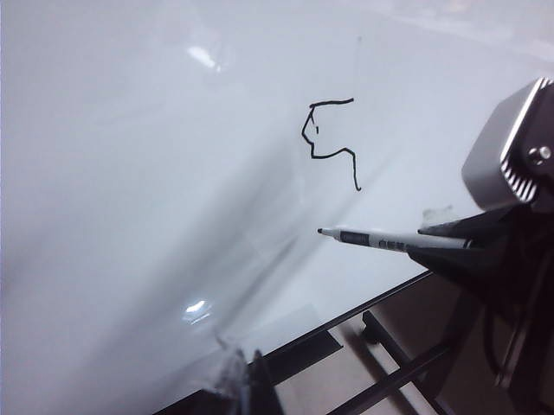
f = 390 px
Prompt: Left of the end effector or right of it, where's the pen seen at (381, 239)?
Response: Right for the pen seen at (381, 239).

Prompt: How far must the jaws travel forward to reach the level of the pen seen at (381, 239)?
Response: The pen seen at (381, 239) is 18.9 centimetres ahead.

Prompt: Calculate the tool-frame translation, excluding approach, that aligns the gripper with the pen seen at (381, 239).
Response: Shift 8.2 centimetres to the right and 8.8 centimetres down.

